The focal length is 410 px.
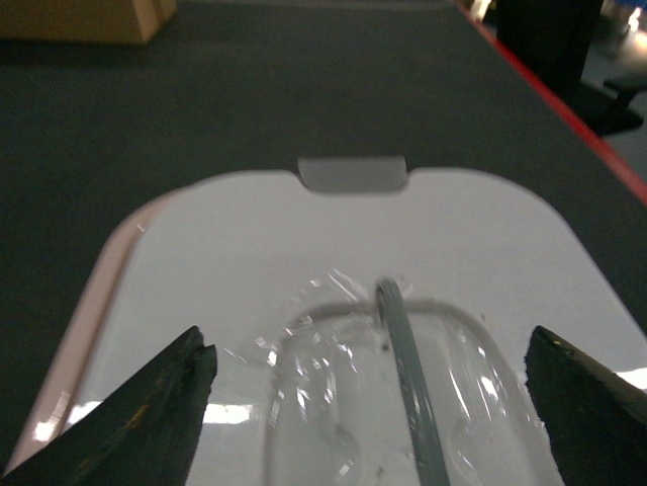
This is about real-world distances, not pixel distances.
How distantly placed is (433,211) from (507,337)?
0.085 m

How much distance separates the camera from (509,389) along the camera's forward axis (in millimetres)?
162

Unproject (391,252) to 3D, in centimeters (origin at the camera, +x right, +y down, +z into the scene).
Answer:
(3.0, 0.0, 20.9)

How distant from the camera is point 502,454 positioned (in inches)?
5.70

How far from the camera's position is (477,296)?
19.4 cm

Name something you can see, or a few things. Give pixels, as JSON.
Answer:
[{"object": "handle", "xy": [409, 385]}]

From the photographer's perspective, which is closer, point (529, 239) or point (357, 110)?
point (529, 239)

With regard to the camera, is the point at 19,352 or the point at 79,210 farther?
the point at 79,210

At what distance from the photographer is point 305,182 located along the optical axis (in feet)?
0.797

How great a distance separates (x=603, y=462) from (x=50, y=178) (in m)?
0.613

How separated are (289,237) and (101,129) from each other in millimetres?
539

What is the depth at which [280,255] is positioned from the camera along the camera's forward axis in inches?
8.01

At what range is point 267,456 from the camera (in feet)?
0.458

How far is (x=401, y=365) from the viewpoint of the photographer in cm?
16.0

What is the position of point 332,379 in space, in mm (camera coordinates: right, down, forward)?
(0, 50, 159)

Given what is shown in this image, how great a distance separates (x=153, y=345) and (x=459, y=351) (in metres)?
0.128

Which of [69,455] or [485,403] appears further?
[485,403]

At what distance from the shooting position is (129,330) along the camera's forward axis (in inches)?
6.78
